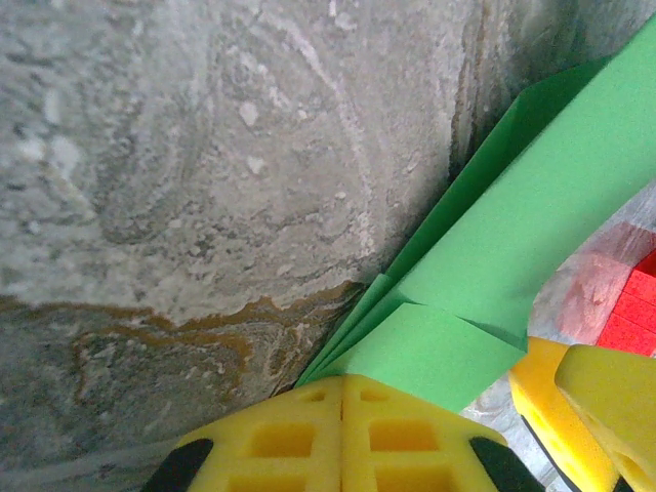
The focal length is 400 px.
Input: My fingers vs the red block near [622, 335]: how far apart, left to right, in mm? Use a full sentence.
Output: I need to move sideways to line up with the red block near [622, 335], and the move is 203 millimetres to the right.
Input: My fingers vs the pointed green paper plane near [436, 330]: how far apart, left to right, in mm? Use a full sentence.
Output: I need to move sideways to line up with the pointed green paper plane near [436, 330], and the move is 25 millimetres to the right.
Input: Please estimate how far the red block near [622, 335] lies ahead of the gripper tips along its pointing axis. (Unit: mm) Use a full sentence.
Output: For the fingertips to be even with the red block near [622, 335], the arm must advance 161 millimetres.
Input: Distance the end effector must still advance to come level with the pointed green paper plane near [436, 330], in mm? Use a full sentence.
Output: Looking down the gripper's axis, the fingertips are behind the pointed green paper plane near [436, 330] by 16 millimetres.
